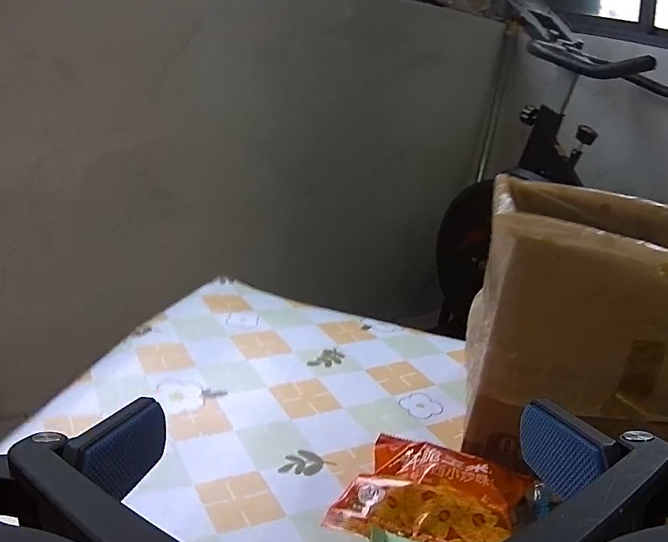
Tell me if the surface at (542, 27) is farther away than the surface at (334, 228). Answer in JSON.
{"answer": false}
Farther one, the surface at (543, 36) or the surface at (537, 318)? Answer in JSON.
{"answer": "surface at (543, 36)"}
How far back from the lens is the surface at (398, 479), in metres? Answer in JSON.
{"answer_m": 0.36}
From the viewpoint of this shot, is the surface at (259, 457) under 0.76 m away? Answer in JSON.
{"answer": true}
